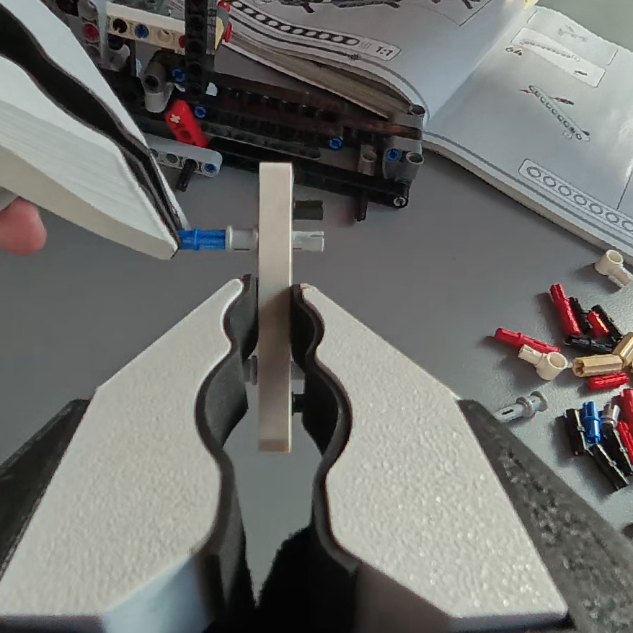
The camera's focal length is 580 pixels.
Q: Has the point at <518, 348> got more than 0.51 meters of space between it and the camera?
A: nope
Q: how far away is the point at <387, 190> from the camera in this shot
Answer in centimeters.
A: I'd say 25.0 centimeters.
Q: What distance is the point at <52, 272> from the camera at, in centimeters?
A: Somewhere near 19.8 centimeters.
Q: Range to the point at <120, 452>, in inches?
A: That's 3.3 inches.
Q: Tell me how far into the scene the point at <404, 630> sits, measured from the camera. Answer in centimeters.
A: Around 6.5 centimeters.
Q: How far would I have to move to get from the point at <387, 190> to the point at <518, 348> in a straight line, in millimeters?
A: About 84 millimeters.
